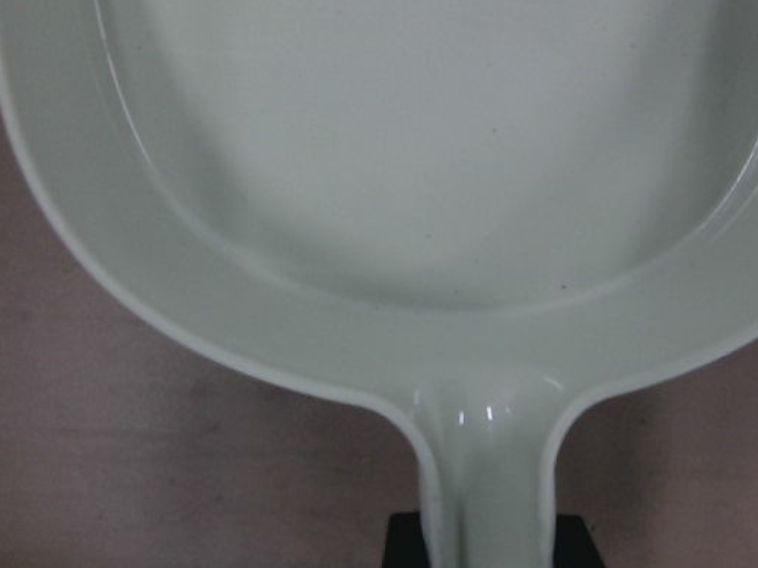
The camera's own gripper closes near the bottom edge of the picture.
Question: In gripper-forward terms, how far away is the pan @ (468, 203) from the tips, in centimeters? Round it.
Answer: around 6 centimeters

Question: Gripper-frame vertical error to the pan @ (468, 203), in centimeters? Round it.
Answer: up by 9 centimeters

